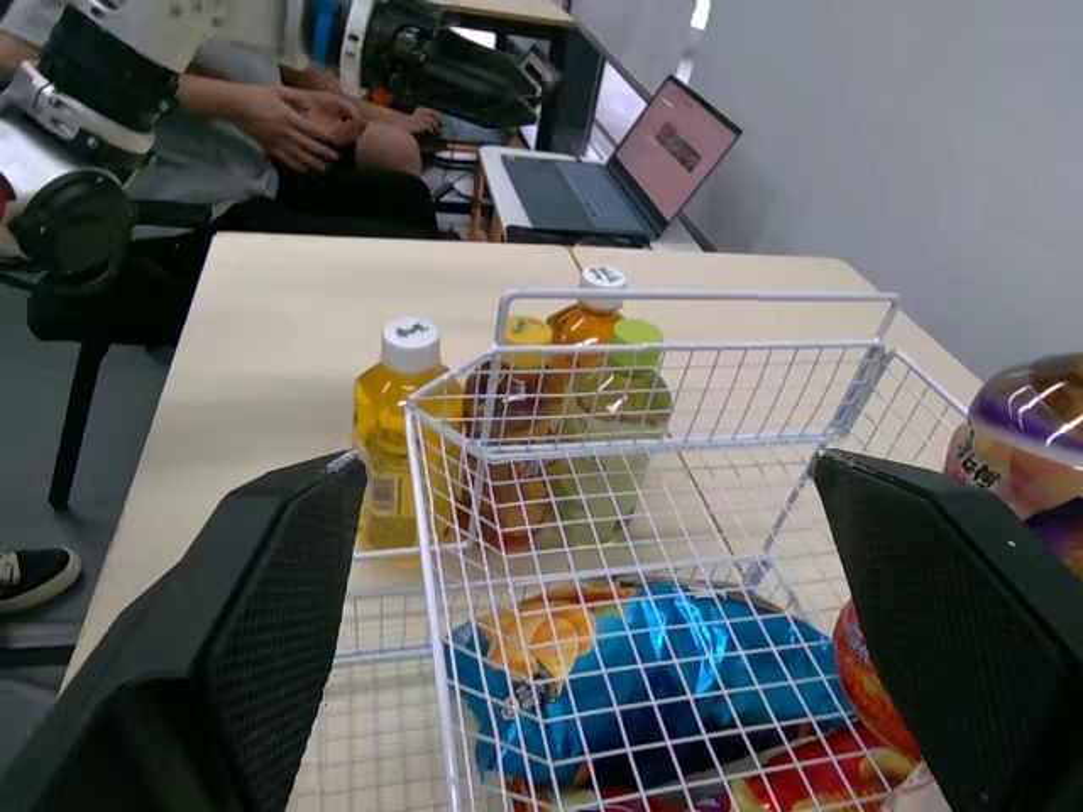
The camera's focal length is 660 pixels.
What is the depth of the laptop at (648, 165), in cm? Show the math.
Physical size ≈ 35.8 cm
Endpoints: (530, 221), (735, 125)
Apparent size = √((735 − 530)² + (221 − 125)²) = 226 px
Depth = focal length × physical size ÷ apparent size = 660 × 35.8 ÷ 226 = 104.5 cm
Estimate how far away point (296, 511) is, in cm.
7.4
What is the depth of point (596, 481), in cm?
40.1
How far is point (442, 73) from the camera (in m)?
0.367
